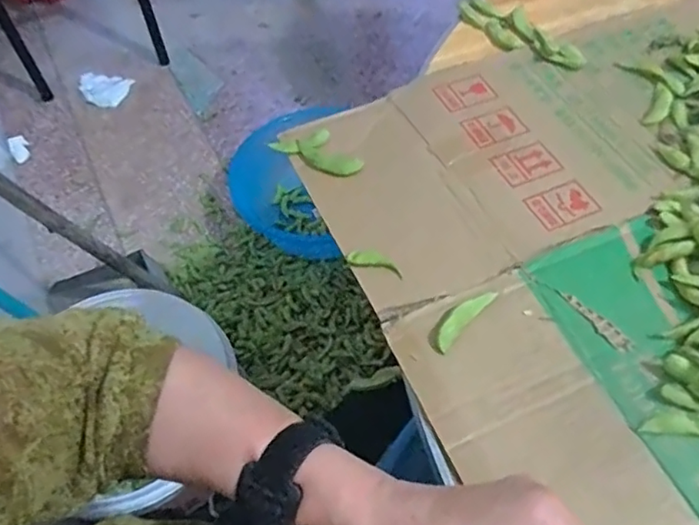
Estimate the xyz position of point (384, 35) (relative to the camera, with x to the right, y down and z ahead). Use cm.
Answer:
(11.8, -75.0, 195.3)

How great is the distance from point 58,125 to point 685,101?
1.665m

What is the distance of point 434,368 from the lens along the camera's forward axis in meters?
0.404

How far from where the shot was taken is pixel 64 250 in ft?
4.957

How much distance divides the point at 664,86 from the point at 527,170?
0.179 metres

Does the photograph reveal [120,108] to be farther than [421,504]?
Yes

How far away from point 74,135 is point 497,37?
1.447 meters

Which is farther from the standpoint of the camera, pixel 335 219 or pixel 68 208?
pixel 68 208

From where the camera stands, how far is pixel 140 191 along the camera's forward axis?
1.566m

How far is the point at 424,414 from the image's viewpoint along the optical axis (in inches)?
15.32

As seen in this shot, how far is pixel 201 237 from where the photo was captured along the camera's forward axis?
1462mm

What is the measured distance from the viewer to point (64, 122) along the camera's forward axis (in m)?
1.719

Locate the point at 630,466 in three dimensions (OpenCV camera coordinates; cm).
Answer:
(17.2, 12.5, 35.6)

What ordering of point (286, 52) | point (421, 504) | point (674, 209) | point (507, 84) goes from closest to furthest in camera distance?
point (421, 504) < point (674, 209) < point (507, 84) < point (286, 52)

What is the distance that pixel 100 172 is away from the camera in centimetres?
164.1

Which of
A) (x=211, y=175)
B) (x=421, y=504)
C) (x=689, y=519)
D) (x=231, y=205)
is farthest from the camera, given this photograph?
(x=211, y=175)

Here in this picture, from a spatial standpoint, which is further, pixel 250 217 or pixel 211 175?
pixel 211 175

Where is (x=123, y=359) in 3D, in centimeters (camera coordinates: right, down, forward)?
(-12.0, 5.2, 32.0)

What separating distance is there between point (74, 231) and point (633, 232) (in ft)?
3.026

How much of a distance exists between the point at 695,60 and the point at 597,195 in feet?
0.661

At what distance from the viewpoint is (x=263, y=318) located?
121.6 cm

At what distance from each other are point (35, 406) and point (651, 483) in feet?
1.130

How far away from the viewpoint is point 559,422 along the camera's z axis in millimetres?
377
